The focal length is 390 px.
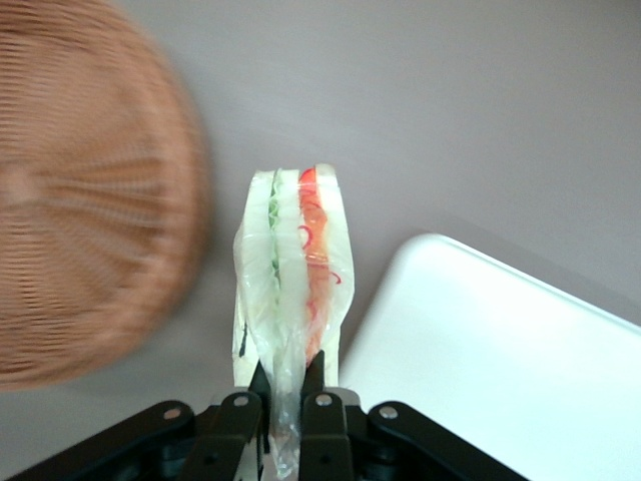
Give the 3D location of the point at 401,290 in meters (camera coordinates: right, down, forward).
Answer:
(0.068, 0.039, 0.342)

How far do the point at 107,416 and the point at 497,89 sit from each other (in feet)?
1.449

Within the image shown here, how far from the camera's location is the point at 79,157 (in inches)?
11.73

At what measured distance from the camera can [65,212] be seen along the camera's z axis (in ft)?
0.997

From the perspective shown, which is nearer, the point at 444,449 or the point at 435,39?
the point at 444,449

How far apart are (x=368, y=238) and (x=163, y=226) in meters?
0.165

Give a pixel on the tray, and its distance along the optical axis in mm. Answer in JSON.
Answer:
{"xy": [501, 351], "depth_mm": 355}

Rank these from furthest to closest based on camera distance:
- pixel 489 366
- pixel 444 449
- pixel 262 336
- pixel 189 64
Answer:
1. pixel 489 366
2. pixel 189 64
3. pixel 262 336
4. pixel 444 449

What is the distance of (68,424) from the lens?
34.4cm

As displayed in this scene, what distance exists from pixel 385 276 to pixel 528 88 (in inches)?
7.82

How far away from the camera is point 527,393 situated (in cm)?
36.2

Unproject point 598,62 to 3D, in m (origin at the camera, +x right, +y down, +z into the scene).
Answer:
(0.231, -0.154, 0.325)

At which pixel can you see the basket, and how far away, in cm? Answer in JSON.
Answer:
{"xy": [90, 190], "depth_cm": 30.2}

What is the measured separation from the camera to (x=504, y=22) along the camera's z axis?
1.035ft

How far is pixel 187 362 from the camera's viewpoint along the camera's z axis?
0.341m

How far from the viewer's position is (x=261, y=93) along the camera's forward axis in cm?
31.1

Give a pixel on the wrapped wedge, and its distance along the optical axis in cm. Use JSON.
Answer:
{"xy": [295, 291], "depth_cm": 14.2}

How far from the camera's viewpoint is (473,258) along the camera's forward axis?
341 mm

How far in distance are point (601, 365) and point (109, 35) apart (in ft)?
1.581

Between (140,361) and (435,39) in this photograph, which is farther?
(140,361)
